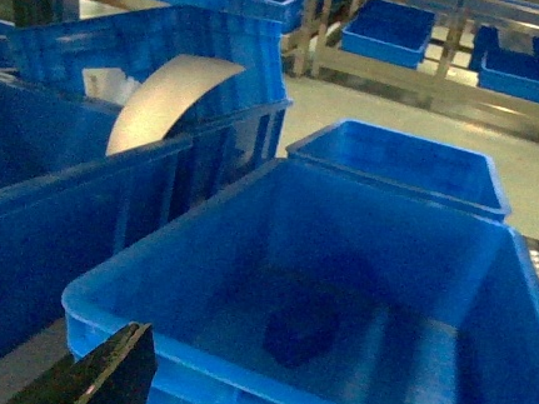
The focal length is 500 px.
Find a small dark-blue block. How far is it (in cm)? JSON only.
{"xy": [299, 335], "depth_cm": 50.9}
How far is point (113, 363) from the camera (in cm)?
8.2
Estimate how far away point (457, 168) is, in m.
1.013
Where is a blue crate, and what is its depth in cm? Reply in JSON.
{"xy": [323, 315], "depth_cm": 54.4}
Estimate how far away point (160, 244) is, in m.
0.377
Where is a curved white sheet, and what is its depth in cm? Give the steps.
Pixel: (166, 101)
Opposite edges: (106, 150), (214, 57)
Size in pixels = sqrt((214 - 106)^2 + (150 - 57)^2) = 143 px
Physical size ≈ 19.1 cm
Distance from the camera = focal length * physical size / size in pixels = 500 * 19.1 / 143 = 66.8 cm
